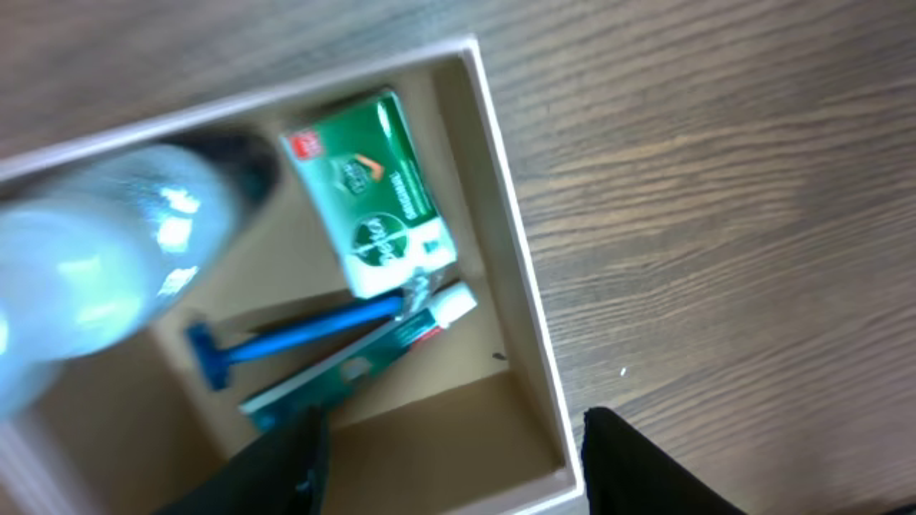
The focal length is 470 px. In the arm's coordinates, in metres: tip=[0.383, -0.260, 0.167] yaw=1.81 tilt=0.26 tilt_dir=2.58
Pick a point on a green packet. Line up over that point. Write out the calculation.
Green packet: pixel (351, 155)
Where the gripper would land: (405, 248)
Error right in the picture ≈ -0.023 m
Error up in the picture ≈ 0.045 m
Picture right, in the arm's axes = (cos(yaw), sin(yaw)) = (cos(1.81), sin(1.81)) = (-0.237, 0.972)
Picture up, in the arm's axes = (-sin(yaw), cos(yaw)) = (-0.972, -0.237)
Move = error right × picture right + error up × picture up = -0.023 × (-0.237, 0.972) + 0.045 × (-0.972, -0.237) = (-0.038, -0.033) m
Goal = tip + move = (0.383, -0.260) + (-0.038, -0.033) = (0.345, -0.293) m
Distance to move = √((-0.038)² + (-0.033)²) = 0.050 m
Lined up before the move (within 0.02 m)? 0.050 ≥ 0.02, so no
